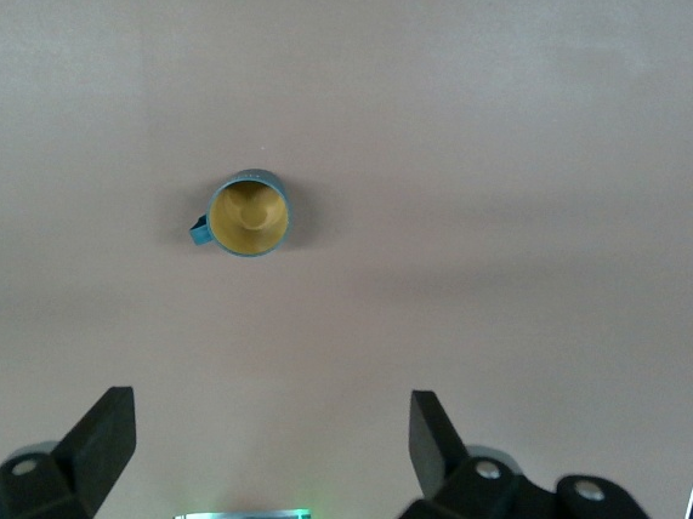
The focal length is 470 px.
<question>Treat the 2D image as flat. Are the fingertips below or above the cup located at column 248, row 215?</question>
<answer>Below</answer>
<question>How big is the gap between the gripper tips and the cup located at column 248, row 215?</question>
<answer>Roughly 410 millimeters</answer>
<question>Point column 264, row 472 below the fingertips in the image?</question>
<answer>Yes</answer>
